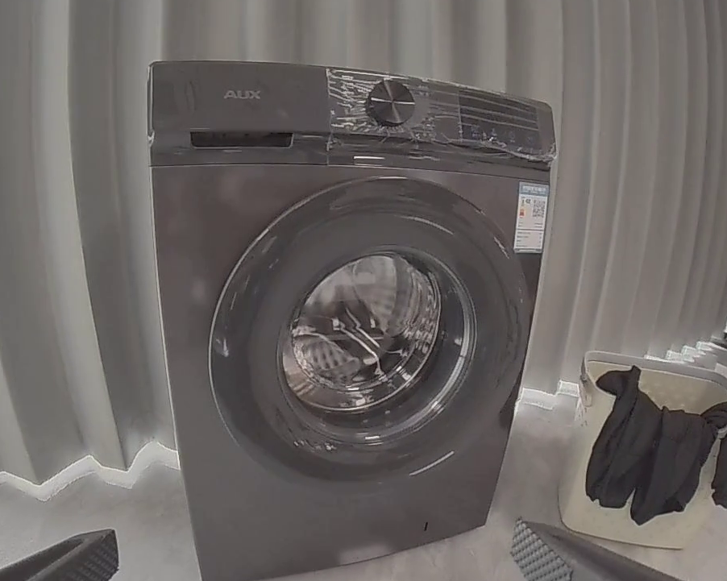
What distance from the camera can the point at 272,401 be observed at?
21.06 inches

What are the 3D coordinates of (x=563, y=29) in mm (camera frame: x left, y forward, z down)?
(-623, 1121, -792)

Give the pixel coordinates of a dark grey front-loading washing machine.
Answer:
[345,318]

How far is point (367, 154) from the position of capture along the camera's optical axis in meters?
0.53

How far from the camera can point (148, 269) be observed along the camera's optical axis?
0.83 metres

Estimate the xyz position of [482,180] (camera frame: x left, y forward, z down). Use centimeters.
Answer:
(-17.4, 60.1, -16.0)

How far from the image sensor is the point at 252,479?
582mm

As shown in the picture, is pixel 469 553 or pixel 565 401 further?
pixel 565 401

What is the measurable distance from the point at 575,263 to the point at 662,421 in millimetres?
751

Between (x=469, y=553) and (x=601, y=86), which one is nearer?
(x=469, y=553)

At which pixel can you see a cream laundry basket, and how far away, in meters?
(662,392), 0.905 meters

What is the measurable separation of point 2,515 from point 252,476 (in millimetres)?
702

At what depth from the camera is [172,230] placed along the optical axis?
1.533 ft

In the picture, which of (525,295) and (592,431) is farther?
(592,431)

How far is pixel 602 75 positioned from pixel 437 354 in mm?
1161

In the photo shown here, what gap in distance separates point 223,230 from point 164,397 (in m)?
0.62

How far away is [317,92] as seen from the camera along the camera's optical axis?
0.49 m

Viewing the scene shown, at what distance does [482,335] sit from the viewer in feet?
2.09

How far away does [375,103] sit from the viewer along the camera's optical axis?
20.00 inches
